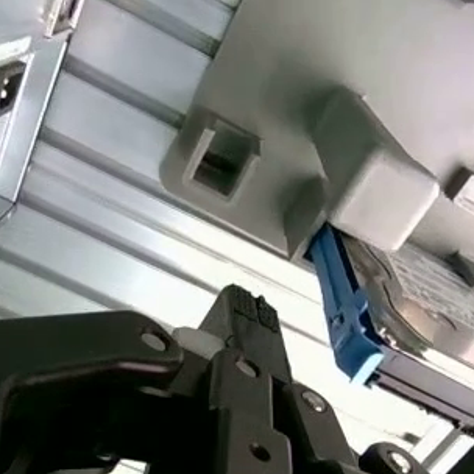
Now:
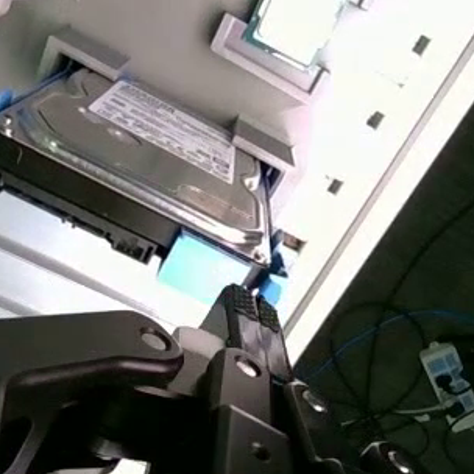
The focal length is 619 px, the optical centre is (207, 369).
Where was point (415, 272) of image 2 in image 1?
hidden
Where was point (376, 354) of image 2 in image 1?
hidden
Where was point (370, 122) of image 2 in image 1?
out of view
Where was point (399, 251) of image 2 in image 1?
hidden
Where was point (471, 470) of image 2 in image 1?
out of view
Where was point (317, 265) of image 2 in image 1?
out of view
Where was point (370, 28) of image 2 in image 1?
out of view
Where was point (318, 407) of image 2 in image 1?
on the gripper
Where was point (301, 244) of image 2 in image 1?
out of view
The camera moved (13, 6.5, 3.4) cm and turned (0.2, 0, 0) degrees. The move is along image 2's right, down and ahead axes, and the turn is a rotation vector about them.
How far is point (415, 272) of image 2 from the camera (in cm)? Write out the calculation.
In image 1: hidden, so can't triangulate
Estimated depth ~ 125.5 cm
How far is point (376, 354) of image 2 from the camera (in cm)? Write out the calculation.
In image 1: hidden, so can't triangulate
Estimated depth ~ 136.4 cm
